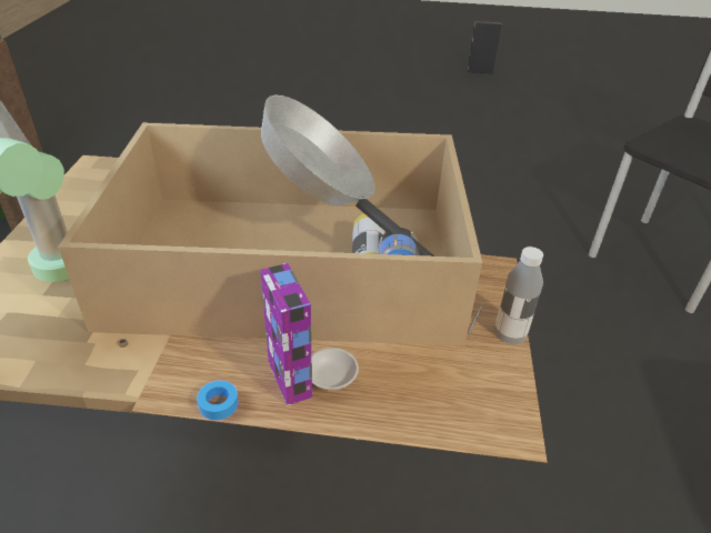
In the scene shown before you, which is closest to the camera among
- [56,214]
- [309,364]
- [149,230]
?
[309,364]

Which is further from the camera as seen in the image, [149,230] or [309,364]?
[149,230]

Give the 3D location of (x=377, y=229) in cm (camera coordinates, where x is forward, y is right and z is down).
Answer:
(106.3, 3.9, -6.7)

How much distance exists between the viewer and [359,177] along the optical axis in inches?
42.57

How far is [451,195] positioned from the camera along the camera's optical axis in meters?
1.050

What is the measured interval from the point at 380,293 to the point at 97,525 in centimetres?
96.6

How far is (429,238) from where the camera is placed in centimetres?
116.0

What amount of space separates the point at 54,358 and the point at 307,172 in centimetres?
47.6

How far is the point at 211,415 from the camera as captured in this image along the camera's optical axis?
2.649ft

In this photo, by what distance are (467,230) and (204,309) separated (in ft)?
1.372

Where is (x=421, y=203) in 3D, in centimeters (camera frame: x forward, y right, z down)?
(123.1, 13.8, -13.2)

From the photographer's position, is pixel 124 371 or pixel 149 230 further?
pixel 149 230

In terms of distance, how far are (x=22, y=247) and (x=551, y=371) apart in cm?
142.4

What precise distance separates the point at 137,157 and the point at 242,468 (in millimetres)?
819

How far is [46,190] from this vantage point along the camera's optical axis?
933 millimetres

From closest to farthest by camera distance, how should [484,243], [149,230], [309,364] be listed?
[309,364]
[149,230]
[484,243]

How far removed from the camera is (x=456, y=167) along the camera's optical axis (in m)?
1.046

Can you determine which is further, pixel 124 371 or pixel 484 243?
pixel 484 243

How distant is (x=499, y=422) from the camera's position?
827 mm

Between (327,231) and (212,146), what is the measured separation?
28.0cm

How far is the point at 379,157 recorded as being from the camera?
45.85 inches

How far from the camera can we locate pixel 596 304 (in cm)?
200.3

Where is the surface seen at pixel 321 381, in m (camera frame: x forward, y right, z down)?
(0.868, -0.050, 0.170)
